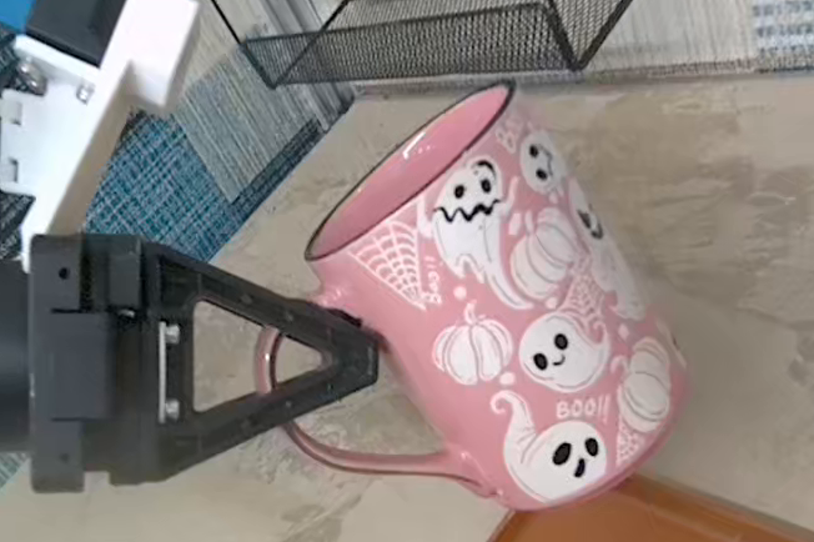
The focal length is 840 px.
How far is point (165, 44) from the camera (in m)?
0.252
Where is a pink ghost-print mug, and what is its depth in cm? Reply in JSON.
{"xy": [465, 250], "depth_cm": 25.2}
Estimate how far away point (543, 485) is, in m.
0.277
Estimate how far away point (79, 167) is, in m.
0.252
